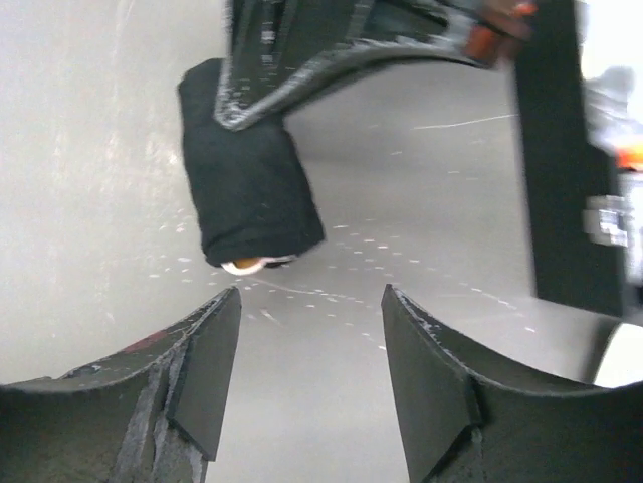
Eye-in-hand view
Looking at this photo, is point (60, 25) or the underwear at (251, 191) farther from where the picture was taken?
point (60, 25)
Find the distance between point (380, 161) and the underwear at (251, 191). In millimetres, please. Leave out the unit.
125
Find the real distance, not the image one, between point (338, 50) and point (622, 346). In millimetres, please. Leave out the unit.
343
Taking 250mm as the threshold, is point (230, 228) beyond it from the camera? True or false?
false
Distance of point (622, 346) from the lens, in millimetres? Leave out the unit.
323
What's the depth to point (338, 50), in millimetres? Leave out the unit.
134
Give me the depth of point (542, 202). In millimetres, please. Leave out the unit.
291
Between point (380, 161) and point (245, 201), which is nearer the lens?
point (245, 201)
